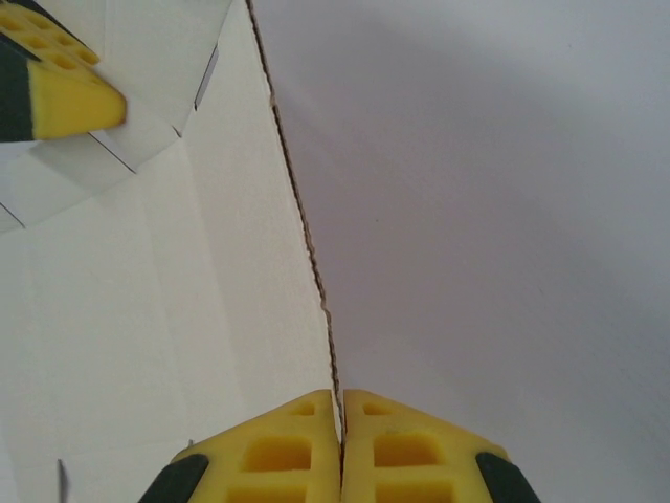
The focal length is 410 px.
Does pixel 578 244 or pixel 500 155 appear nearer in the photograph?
pixel 578 244

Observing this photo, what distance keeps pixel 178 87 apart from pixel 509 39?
0.714 ft

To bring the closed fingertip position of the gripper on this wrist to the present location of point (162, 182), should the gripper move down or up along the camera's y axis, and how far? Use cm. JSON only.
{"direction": "up", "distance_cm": 6.7}

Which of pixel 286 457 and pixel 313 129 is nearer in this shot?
pixel 286 457

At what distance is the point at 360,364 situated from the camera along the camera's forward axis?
8.58 inches

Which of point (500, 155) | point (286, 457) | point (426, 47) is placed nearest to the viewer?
point (286, 457)

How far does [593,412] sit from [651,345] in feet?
0.134

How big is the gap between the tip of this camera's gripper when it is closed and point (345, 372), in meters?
0.129

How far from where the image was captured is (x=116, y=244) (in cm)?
19.7

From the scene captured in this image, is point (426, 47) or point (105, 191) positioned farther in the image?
point (426, 47)

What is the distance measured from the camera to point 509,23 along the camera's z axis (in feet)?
0.900

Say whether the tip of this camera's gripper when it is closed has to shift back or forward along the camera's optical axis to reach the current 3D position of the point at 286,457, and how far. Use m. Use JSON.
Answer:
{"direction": "back", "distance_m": 0.021}

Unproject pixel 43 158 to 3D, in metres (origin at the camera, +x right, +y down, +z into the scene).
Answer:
(-0.148, -0.046, 0.204)

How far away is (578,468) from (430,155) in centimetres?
17.8

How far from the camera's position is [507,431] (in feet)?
0.612

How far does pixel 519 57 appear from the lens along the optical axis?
26.2 cm

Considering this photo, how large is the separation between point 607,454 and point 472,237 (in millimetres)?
116

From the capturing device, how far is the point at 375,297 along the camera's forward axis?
0.230 metres

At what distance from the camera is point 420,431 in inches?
2.80

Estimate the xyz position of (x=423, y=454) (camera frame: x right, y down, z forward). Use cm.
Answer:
(1.5, 3.6, 7.1)

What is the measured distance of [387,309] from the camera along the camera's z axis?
225 mm

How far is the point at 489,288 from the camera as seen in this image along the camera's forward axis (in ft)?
0.699

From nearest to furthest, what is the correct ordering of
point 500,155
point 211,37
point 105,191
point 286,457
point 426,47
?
point 286,457 → point 211,37 → point 105,191 → point 500,155 → point 426,47

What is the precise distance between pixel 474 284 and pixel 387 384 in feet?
0.227

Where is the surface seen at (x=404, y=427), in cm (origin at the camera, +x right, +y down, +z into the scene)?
(1.2, 3.1, 7.3)

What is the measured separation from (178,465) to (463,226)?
0.199 m

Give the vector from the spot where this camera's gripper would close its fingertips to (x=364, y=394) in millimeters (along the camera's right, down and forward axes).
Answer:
(5, -5, -7)
